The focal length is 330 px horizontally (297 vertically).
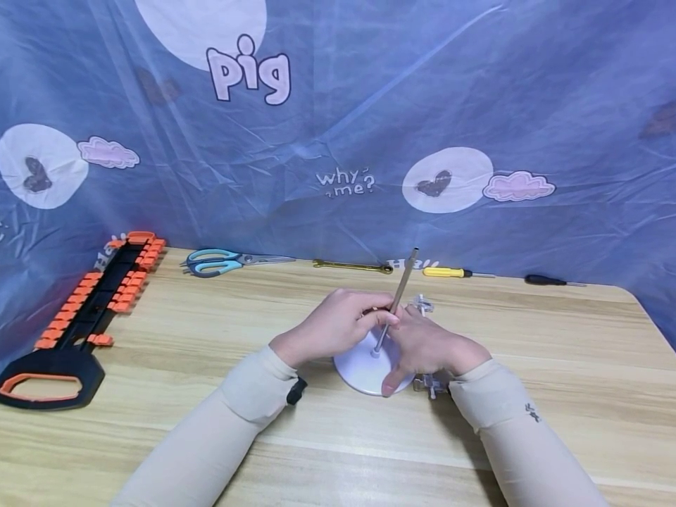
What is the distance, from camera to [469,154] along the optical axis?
451mm

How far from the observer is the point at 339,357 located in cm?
49.8

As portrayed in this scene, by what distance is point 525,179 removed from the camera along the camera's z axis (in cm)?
47.7

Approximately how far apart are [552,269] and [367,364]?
398 millimetres

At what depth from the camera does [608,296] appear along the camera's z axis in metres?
0.615

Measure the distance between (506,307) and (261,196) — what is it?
0.473 m

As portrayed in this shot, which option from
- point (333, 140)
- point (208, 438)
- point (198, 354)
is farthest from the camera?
point (198, 354)

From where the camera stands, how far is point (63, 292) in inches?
19.88

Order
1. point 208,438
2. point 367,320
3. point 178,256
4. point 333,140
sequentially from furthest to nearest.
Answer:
point 178,256 → point 333,140 → point 367,320 → point 208,438

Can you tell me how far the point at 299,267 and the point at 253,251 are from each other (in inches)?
3.89

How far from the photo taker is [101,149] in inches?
18.80

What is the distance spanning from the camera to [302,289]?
24.03 inches

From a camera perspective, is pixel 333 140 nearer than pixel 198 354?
Yes

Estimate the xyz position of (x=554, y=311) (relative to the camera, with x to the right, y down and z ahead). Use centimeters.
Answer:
(37.7, 11.3, 58.5)

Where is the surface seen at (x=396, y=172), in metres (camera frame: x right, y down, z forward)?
(0.084, -0.129, 0.475)

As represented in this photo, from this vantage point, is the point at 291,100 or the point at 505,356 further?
the point at 505,356

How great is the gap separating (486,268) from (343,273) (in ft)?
0.889

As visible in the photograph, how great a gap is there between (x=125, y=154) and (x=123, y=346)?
1.073 feet

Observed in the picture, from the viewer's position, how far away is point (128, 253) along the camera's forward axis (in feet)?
1.936

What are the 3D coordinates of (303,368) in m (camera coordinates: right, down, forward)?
(-0.053, 0.194, 0.490)

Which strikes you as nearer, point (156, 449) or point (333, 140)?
point (156, 449)

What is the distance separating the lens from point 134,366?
0.470m

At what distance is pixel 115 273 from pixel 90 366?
188 mm
